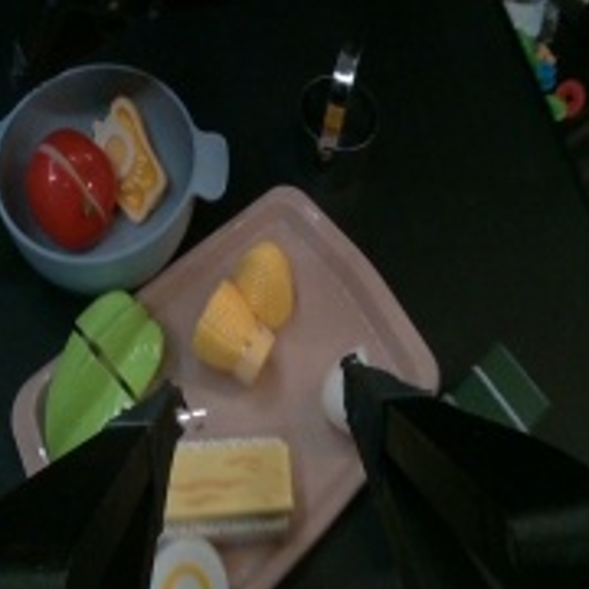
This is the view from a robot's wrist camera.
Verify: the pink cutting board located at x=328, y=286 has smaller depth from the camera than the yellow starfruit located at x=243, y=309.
No

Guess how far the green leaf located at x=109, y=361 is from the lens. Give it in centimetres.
28 cm

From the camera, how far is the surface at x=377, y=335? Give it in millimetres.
353 mm

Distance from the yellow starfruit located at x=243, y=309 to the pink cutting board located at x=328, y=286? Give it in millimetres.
74 mm

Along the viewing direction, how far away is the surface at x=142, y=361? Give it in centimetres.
29 cm

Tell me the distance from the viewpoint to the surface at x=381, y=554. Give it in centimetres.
30 cm

